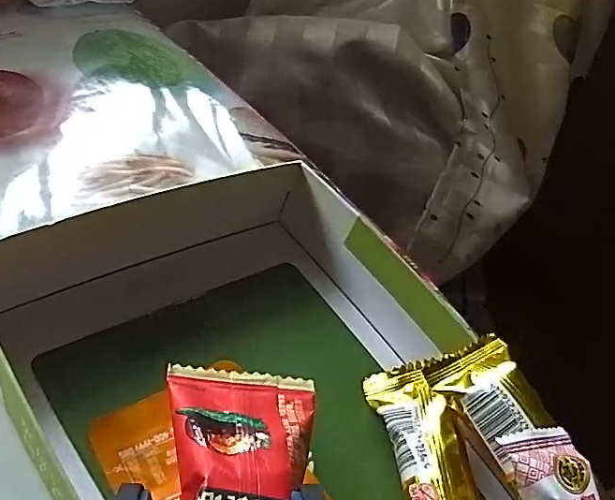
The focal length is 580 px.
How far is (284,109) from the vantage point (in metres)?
0.563

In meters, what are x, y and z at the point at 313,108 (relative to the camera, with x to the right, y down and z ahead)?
(0.008, -0.141, 0.561)

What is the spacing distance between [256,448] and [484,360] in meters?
0.099

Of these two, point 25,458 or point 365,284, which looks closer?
point 25,458

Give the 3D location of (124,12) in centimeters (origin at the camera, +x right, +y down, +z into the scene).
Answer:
(-13.1, -18.8, 40.2)

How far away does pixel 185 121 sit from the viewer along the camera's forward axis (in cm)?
31.0

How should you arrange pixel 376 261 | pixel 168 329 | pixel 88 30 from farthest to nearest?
pixel 88 30 → pixel 376 261 → pixel 168 329

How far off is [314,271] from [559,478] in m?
0.137

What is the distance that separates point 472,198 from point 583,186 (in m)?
0.305

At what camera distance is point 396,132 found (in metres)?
0.575

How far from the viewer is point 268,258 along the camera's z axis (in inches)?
9.64

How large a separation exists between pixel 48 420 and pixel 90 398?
1.6 centimetres

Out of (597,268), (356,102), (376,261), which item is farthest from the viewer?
(597,268)

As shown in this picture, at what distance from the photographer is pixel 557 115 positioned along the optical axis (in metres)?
0.573

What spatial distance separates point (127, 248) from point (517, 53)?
47.9 cm

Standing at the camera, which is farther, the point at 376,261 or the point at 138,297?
the point at 376,261

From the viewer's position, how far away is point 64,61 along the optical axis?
0.325 meters

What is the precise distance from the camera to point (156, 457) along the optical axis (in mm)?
159

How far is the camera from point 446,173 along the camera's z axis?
1.916 feet

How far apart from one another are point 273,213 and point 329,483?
122 mm

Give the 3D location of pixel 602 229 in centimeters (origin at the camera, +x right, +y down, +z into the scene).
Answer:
(44.7, -4.8, 79.3)

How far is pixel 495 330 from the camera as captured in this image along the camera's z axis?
2.879ft
